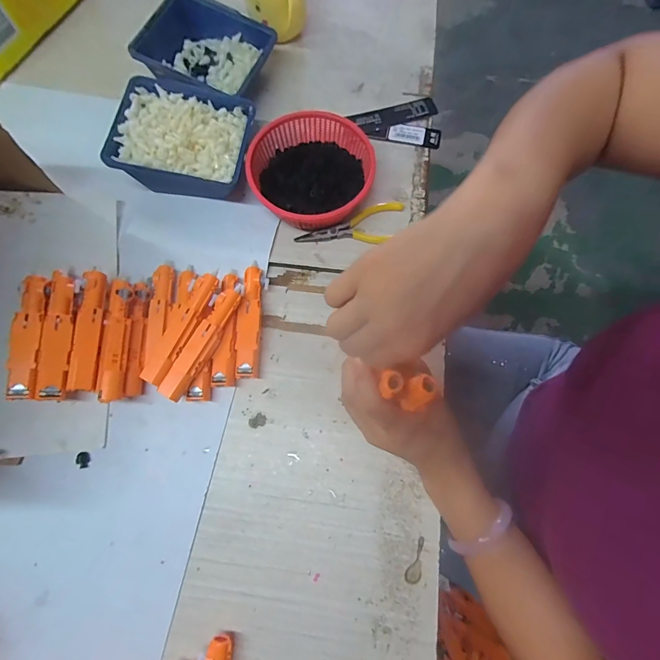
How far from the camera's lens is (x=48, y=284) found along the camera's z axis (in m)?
0.36

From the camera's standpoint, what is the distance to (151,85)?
39.9cm

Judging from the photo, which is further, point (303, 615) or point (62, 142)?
point (62, 142)

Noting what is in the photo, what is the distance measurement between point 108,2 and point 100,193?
340 mm

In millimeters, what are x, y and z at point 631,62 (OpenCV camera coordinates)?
(206, -183, 246)

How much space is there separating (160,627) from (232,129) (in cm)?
50.1

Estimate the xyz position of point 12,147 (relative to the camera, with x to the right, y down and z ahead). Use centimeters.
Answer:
(-30.3, -17.5, 34.3)

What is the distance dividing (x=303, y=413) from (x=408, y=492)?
0.13 meters

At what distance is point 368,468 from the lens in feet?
1.15

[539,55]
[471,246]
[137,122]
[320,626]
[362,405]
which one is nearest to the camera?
[471,246]

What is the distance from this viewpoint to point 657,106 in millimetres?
241

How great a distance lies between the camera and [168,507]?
34.5 cm

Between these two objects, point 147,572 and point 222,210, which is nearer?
point 147,572

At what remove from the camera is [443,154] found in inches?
50.54

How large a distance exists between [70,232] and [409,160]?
0.40 m

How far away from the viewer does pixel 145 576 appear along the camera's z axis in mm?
328

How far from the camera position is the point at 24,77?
0.47m

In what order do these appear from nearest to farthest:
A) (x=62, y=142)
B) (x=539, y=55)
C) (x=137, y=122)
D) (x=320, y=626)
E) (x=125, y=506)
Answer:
(x=320, y=626) → (x=125, y=506) → (x=137, y=122) → (x=62, y=142) → (x=539, y=55)

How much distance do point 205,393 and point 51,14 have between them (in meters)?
0.57

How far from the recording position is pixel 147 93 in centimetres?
39.8

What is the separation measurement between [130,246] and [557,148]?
41.5cm

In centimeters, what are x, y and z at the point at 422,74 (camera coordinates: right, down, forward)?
(12.4, -34.3, 48.3)

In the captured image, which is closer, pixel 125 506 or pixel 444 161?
pixel 125 506
